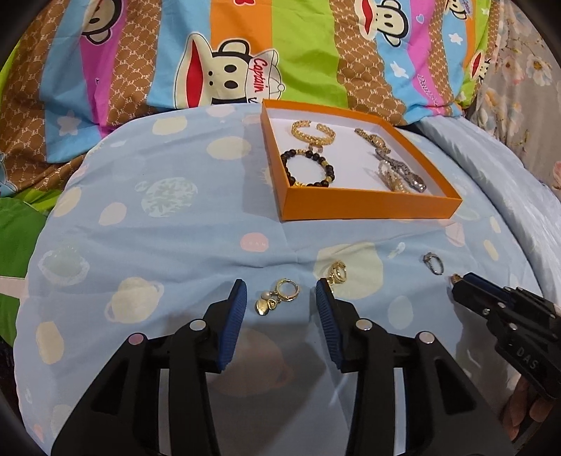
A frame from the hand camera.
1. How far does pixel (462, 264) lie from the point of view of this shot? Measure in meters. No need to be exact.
0.16 meters or so.
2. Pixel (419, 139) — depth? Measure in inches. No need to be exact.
15 inches or so.
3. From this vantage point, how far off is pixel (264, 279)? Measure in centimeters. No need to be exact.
The camera is 13 centimeters from pixel (264, 279).
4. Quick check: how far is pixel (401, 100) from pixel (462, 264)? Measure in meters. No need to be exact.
Around 0.41 meters.
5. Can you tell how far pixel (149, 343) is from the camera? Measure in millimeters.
It's 65 millimeters away.
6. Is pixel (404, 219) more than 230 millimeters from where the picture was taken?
no
